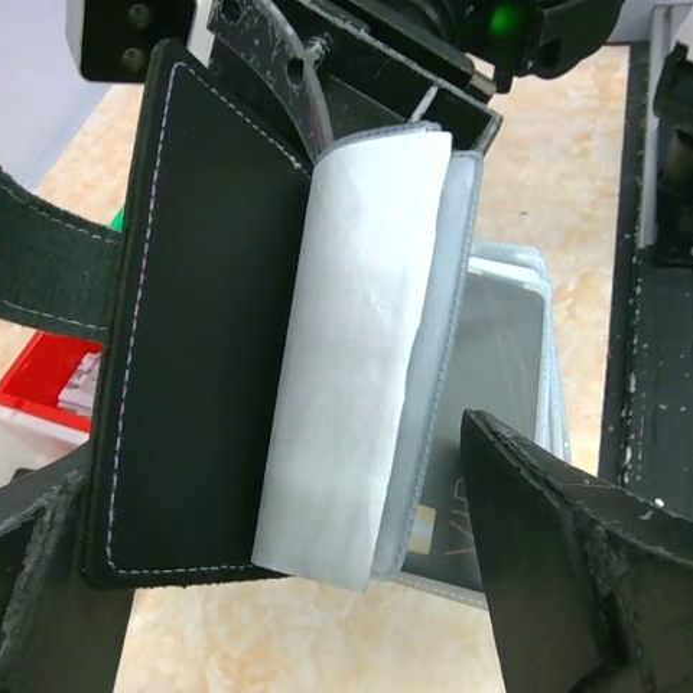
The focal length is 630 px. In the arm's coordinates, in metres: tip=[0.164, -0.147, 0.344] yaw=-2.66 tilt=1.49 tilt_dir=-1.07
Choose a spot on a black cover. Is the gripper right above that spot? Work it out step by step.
Black cover: pixel (220, 181)
Going straight down, the gripper lands at: (309, 427)
Offset right in the picture ≈ -0.001 m
Offset up in the picture ≈ 0.023 m
Picture right, in the arm's axes = (cos(yaw), sin(yaw)) = (cos(-2.66), sin(-2.66)) = (-0.886, -0.463)
Picture up, in the arm's axes = (-sin(yaw), cos(yaw)) = (0.463, -0.886)
Move = offset right × picture right + offset up × picture up = -0.001 × (-0.886, -0.463) + 0.023 × (0.463, -0.886) = (0.012, -0.020) m
Target = tip + move = (0.164, -0.147) + (0.012, -0.020) = (0.176, -0.167) m
Length of the move = √(0.012² + (-0.020)²) = 0.023 m
Lined up (within 0.02 m)? 0.023 ≥ 0.02, so no
